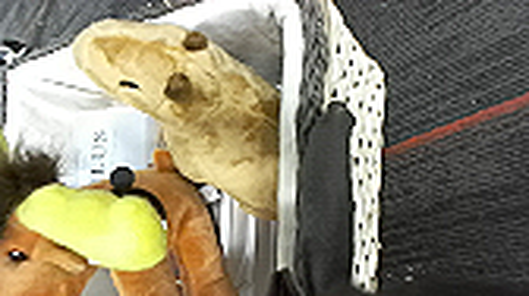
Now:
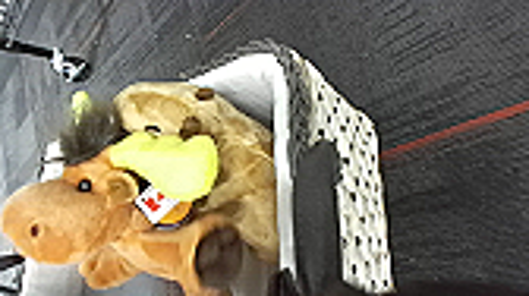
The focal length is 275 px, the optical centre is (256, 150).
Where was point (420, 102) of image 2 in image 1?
[466, 65]
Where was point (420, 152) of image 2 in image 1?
[468, 136]
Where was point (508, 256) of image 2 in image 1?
out of view
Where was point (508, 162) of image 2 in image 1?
out of view
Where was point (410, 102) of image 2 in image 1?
[451, 66]
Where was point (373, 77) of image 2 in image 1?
[393, 36]
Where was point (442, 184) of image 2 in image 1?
[505, 180]
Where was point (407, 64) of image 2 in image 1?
[444, 15]
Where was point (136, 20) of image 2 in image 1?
out of view
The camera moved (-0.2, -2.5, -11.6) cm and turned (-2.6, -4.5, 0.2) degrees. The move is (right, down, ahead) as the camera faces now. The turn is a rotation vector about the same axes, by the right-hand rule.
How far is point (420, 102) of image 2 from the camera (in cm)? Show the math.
Match in image 1: (466, 65)
Lens distortion: small
Corrected for the turn = (466, 65) rotated by (2.6, 4.5, -0.2) degrees = (506, 44)
Disparity in x = 506 - 420 = 86 px
Pixels from centre = 506 - 256 = 250 px
Depth = (focal length * move right - pixels from centre * move ahead) / disparity = (275 * (-0.2) - 250 * (-11.6)) / 86 = (-55 - (-2900)) / 86 = 2845 / 86 = 33.1 cm
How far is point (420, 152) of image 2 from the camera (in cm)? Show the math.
Match in image 1: (468, 136)
Lens distortion: small
Corrected for the turn = (468, 136) rotated by (2.6, 4.5, -0.2) degrees = (506, 121)
Disparity in x = 506 - 420 = 86 px
Pixels from centre = 506 - 256 = 250 px
Depth = (focal length * move right - pixels from centre * move ahead) / disparity = (275 * (-0.2) - 250 * (-11.6)) / 86 = (-55 - (-2900)) / 86 = 2845 / 86 = 33.1 cm
